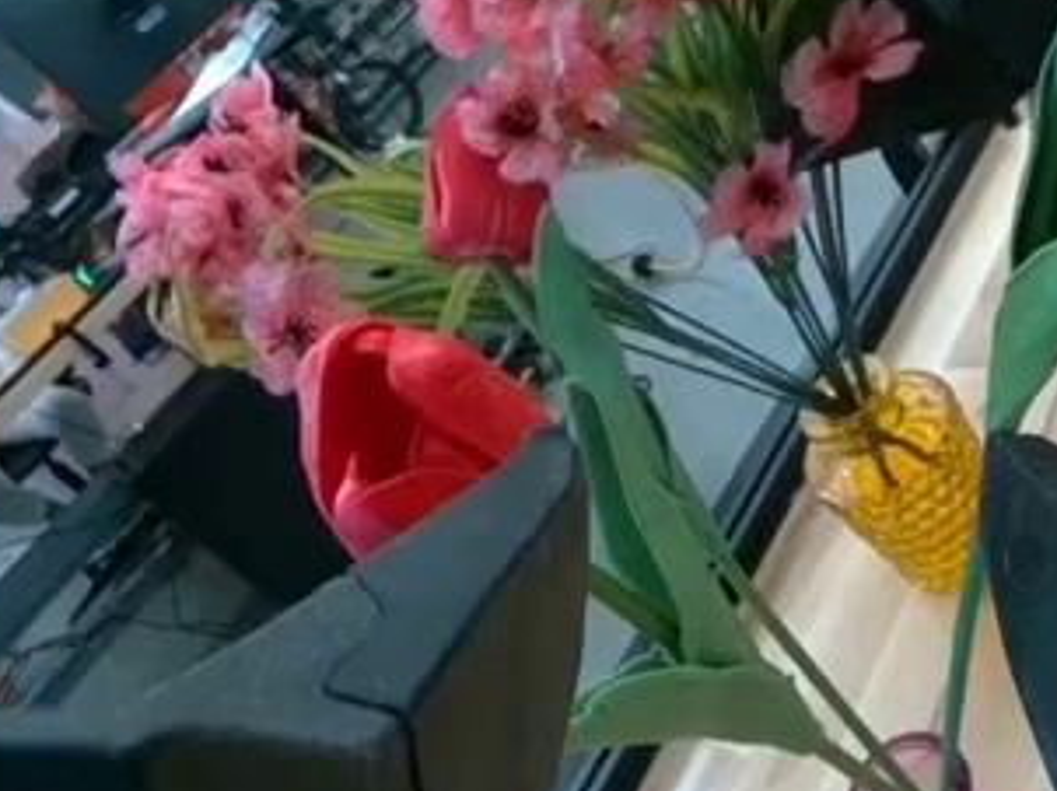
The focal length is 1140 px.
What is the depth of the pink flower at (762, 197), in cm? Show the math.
Physical size ≈ 2.4 cm
Endpoints: (716, 182), (799, 210)
Size in the image = √((799 - 716)² + (210 - 182)²) = 88 px
Distance = focal length · physical size / size in the image = 1140 · 2.4 / 88 = 31.1 cm
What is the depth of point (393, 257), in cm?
28.8
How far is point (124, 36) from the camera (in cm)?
288.6
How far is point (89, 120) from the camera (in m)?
2.800
